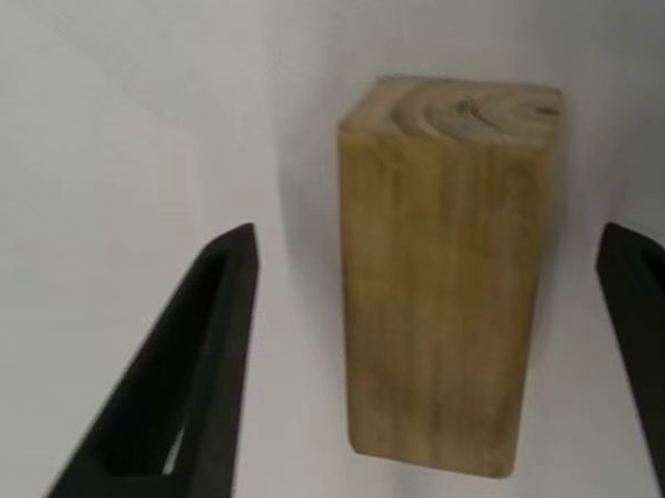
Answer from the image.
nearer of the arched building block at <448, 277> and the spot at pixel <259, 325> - The arched building block at <448, 277>
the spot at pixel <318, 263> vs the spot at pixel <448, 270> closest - The spot at pixel <448, 270>
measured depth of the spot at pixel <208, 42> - 125 millimetres
